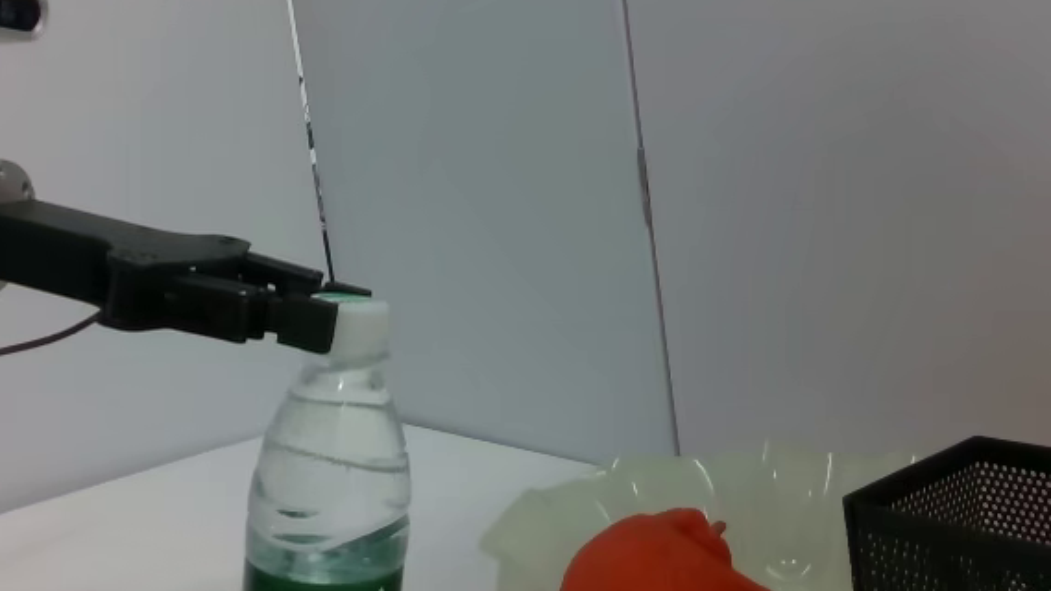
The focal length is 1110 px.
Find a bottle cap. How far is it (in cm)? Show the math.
Position in the image: (362, 318)
Edges: (351, 294), (351, 359)
Apparent span = 359 - 294 = 65 px
True span: about 2.3 cm
Depth = focal length * true span / apparent span = 1110 * 2.3 / 65 = 39.3 cm
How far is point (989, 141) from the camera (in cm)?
50.3
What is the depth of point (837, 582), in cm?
51.8
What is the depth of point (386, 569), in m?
0.394
